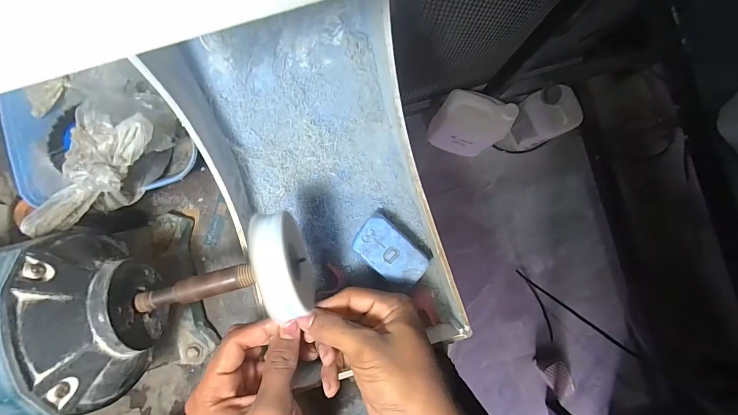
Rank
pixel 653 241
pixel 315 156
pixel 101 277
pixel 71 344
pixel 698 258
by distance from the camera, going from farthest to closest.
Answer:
pixel 653 241
pixel 698 258
pixel 315 156
pixel 101 277
pixel 71 344

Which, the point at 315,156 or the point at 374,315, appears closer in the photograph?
the point at 374,315

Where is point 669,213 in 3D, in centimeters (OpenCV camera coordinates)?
(82.1, 1.6, 92.5)

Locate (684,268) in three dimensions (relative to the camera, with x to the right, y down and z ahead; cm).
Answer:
(82.1, 15.9, 88.1)

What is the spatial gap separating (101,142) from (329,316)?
0.728ft

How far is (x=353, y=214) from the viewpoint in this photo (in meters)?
0.380

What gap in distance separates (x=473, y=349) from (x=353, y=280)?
907 millimetres

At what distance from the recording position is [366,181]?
0.386 m

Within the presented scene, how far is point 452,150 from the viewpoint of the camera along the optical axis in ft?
3.527

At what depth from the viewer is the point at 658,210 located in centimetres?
95.3

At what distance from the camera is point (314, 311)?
27.1cm

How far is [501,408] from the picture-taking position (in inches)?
44.13

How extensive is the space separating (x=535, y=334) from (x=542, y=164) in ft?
1.847

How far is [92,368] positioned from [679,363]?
1.264 m

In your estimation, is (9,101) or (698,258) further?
(698,258)

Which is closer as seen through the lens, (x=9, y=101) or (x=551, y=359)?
(x=9, y=101)

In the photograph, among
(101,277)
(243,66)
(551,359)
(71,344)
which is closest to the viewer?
(71,344)

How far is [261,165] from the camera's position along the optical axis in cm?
38.0

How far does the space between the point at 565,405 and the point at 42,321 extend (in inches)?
52.34

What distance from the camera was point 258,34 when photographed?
0.321 meters

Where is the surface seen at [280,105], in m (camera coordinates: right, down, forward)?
(-0.094, -0.108, 0.359)

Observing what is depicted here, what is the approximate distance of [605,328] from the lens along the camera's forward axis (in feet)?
3.791

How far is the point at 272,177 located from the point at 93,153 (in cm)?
16.2
